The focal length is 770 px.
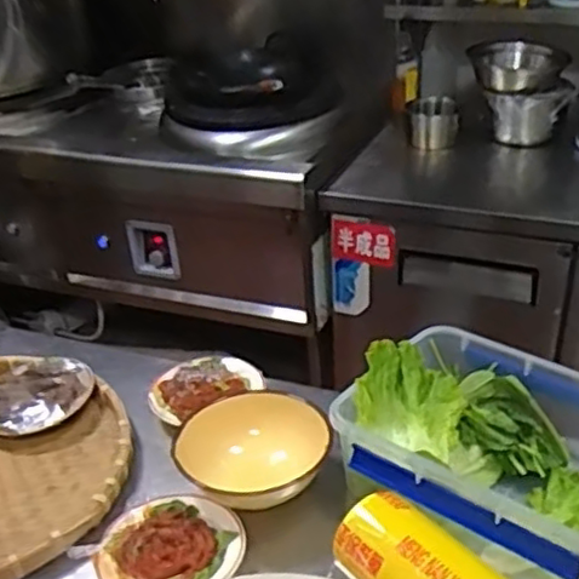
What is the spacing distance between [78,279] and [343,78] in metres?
0.74

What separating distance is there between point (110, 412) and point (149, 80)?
2.940 feet

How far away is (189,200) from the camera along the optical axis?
1503 millimetres

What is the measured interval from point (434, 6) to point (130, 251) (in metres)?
0.80

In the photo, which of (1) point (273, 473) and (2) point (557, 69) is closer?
(1) point (273, 473)

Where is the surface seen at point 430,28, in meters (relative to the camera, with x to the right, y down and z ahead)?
(0.298, -0.544, 1.647)

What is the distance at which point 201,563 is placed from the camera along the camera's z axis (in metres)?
0.75

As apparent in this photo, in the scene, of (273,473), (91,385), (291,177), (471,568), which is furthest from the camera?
(291,177)

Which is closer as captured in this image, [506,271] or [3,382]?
[3,382]

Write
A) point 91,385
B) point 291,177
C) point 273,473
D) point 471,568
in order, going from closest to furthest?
1. point 471,568
2. point 273,473
3. point 91,385
4. point 291,177

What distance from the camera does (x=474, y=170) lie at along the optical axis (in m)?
1.62

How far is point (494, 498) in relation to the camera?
699 mm

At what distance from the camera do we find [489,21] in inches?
63.49

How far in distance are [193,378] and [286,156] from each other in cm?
71.9

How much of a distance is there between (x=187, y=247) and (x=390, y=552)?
1.02 m

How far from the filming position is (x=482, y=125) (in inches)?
63.45

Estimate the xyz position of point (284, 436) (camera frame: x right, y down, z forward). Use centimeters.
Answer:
(-0.5, 16.3, 84.3)

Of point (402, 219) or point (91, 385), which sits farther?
point (402, 219)

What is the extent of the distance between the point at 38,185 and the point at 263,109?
447 mm

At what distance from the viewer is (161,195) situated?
1498 mm

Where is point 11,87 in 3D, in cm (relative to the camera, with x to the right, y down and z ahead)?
(-51.1, -36.9, 146.4)

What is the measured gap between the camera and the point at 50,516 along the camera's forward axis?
31.55 inches

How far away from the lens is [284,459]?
827 millimetres
